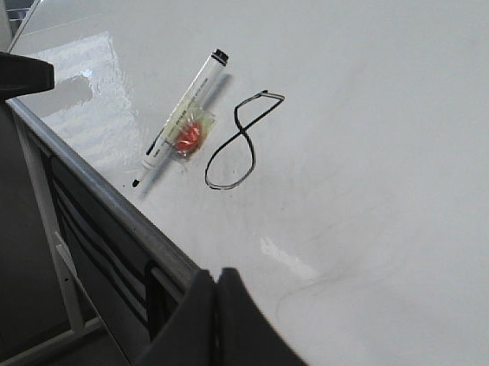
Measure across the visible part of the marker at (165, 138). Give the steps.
Physical size ~ 14.8 cm
Edge pixels: (134, 186), (223, 53)
Apparent size = sqrt((223 - 134)**2 + (186 - 53)**2) = 160 px
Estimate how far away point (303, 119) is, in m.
0.298
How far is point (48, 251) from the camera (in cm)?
118.0
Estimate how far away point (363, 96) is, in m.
0.273
